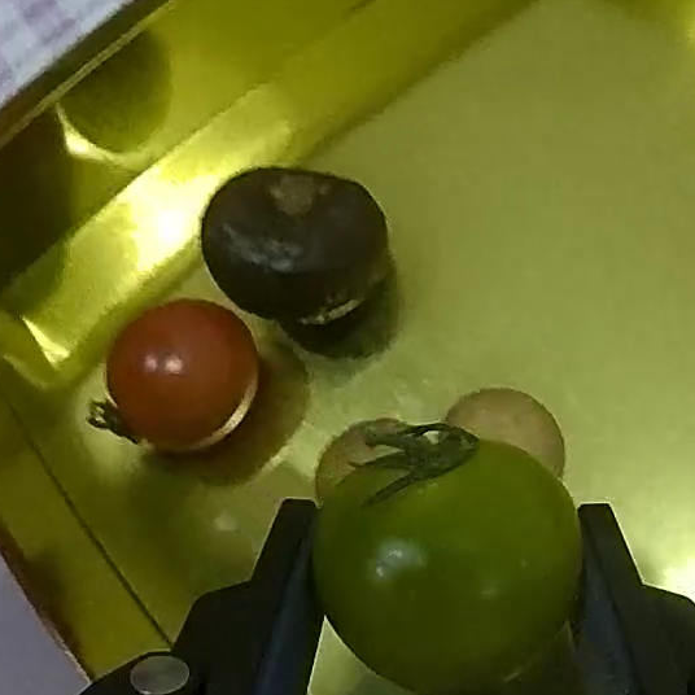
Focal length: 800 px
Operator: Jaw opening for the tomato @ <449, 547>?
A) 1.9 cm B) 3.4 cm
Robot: B
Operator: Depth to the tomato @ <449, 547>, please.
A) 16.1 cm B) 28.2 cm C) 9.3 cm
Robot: C
